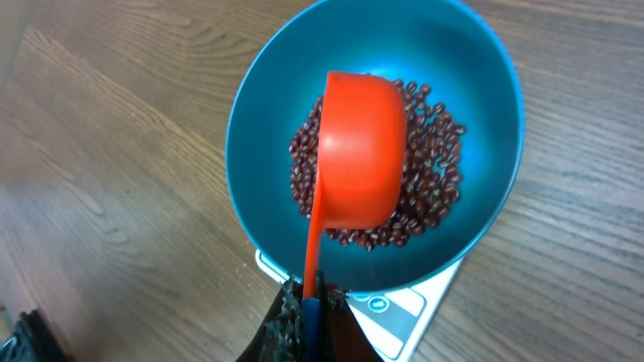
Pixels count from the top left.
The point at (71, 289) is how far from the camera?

Approximately 46.1 centimetres.

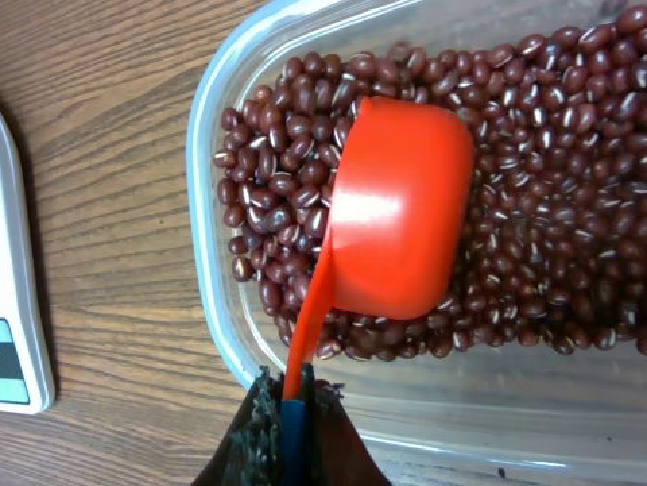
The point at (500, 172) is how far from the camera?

Approximately 13.4 centimetres.

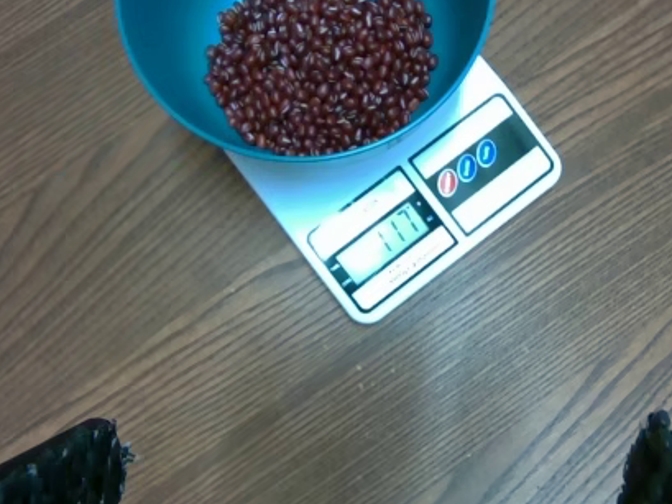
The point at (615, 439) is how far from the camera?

Approximately 29.0 centimetres.

